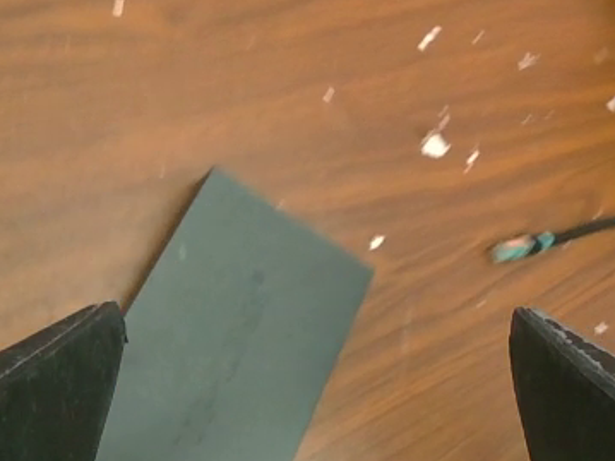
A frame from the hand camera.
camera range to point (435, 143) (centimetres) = 41.6
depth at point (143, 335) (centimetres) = 29.3
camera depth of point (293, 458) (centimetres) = 31.1
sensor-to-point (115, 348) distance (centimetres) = 14.9
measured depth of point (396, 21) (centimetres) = 42.2
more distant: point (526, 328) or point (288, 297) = point (288, 297)
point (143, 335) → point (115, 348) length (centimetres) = 14.8
